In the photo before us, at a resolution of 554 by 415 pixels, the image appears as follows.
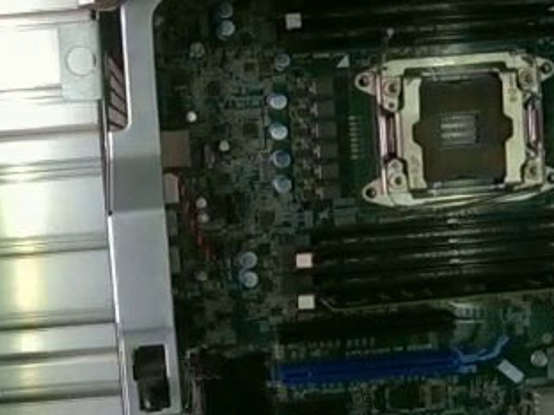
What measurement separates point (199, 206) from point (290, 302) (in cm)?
6.8

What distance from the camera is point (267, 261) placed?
0.358 m

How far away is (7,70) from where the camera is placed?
350 millimetres

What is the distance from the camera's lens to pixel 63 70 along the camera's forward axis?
209 millimetres

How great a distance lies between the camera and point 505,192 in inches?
14.59

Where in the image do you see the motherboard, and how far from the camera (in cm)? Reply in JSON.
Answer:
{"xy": [423, 187], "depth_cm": 36.2}

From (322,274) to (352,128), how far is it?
0.075 m

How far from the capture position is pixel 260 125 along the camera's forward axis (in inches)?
13.90

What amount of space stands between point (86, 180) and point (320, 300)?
0.135 meters

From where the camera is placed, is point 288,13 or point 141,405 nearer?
point 141,405

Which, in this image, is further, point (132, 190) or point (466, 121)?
point (466, 121)

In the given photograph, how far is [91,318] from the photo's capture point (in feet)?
1.204

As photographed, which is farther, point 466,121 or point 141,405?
point 466,121

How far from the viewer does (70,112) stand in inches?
14.00

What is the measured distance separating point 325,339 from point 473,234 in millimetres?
92

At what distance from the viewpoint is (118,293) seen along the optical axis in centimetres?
20.1

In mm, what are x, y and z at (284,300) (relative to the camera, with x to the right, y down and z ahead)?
(3, 47, 361)

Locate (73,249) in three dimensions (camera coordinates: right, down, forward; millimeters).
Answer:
(-108, 22, 363)
